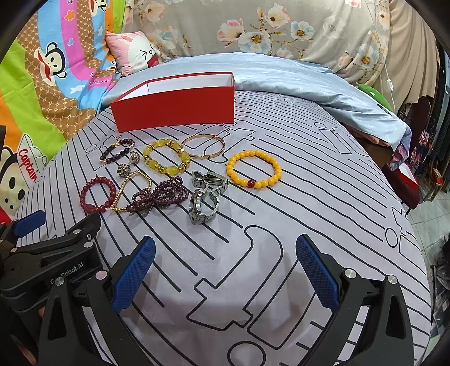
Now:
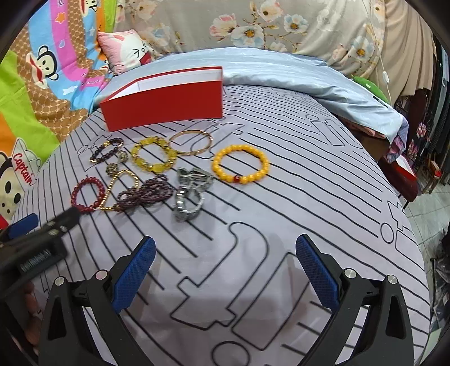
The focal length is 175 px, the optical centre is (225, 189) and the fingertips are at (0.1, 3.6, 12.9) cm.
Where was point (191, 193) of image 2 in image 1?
[207, 197]
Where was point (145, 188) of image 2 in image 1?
[159, 190]
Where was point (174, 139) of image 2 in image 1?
[186, 142]
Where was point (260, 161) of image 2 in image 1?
[272, 167]
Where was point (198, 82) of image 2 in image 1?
[210, 87]
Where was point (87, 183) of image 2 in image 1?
[97, 183]
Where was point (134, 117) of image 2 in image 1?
[145, 118]
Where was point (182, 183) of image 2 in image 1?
[198, 187]
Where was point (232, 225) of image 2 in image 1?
[248, 228]
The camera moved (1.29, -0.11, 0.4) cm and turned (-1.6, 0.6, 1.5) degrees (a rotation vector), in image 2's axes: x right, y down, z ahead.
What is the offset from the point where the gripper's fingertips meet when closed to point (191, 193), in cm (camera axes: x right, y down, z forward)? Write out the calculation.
Same point in image 1: (207, 197)
Lens distortion: small
With the camera's turn undone = (207, 197) rotated by (1.6, -0.6, -1.5) degrees = (205, 193)
Parallax in x = 205 − 191 = 14 px
Pixels from centre = 205 − 225 = -20 px
Depth = (focal length × move right − pixels from centre × move ahead) / parallax = (175 × 1.29 − (-20) × 0.4) / 14 = (225.75 − (-8)) / 14 = 233.75 / 14 = 16.7 cm
Right of the camera = (x − centre x) × depth / focal length = (191 − 225) × 16.7 / 175 = -3.2 cm
Down from the camera = (y − centre y) × depth / focal length = (193 − 189) × 16.7 / 175 = 0.4 cm
From the fingertips = (right, down, depth) − fingertips = (-3.2, 0.4, 16.7) − (0.1, 3.6, 12.9) = (-3.3, -3.2, 3.8) cm
Is that point where the fingertips would close? no
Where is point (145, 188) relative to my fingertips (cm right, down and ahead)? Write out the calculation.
Same point in image 1: (159, 190)
Lens distortion: too large to triangulate
Depth ≈ 16.4 cm
Right of the camera ≈ -8.1 cm
Down from the camera ≈ -0.1 cm
From the fingertips = (right, down, depth) − fingertips = (-8.1, -0.1, 16.4) − (0.1, 3.6, 12.9) = (-8.2, -3.7, 3.5) cm
Is that point where the fingertips would close? no
